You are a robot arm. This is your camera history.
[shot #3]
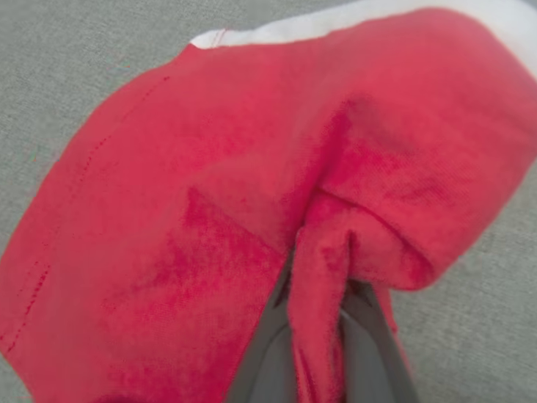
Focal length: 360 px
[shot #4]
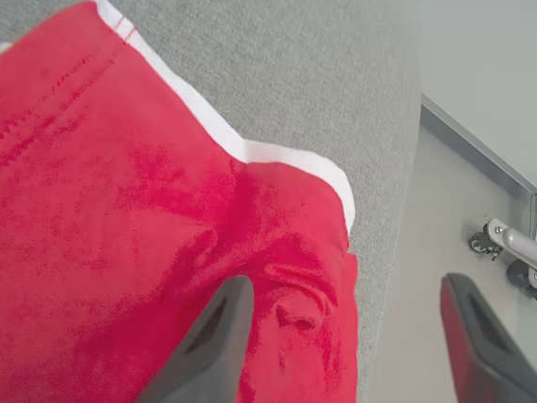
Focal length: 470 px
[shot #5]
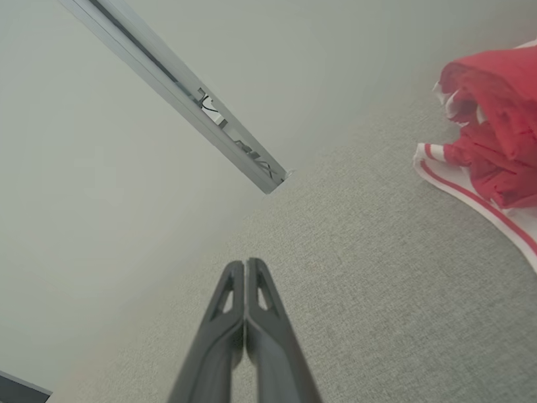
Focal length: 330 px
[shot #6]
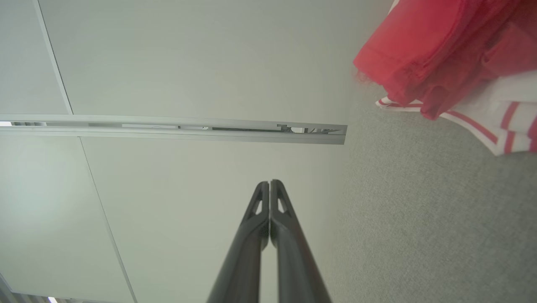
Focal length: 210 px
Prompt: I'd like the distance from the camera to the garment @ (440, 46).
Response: 0.117 m.

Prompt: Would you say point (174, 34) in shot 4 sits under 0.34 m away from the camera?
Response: Yes.

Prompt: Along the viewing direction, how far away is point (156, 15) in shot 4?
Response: 0.257 m.

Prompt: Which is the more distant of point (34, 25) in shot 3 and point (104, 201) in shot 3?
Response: Point (34, 25) in shot 3.

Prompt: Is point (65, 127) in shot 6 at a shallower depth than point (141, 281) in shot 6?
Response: Yes.

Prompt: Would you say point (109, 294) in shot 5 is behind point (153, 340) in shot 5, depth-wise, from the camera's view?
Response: Yes.

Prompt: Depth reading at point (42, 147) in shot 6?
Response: 0.751 m.

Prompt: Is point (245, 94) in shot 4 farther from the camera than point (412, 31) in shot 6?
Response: Yes.

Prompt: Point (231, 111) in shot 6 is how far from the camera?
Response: 0.713 m.

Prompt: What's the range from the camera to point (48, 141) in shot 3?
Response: 0.212 m.

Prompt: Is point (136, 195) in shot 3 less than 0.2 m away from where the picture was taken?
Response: Yes.

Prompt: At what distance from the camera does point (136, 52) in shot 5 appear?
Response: 0.619 m.

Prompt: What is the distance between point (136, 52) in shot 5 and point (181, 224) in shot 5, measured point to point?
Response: 0.358 m.

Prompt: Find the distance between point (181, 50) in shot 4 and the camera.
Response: 0.258 m.

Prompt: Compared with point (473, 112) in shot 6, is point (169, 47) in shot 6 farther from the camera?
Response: Yes.

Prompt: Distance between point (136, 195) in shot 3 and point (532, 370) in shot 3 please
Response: 0.151 m.

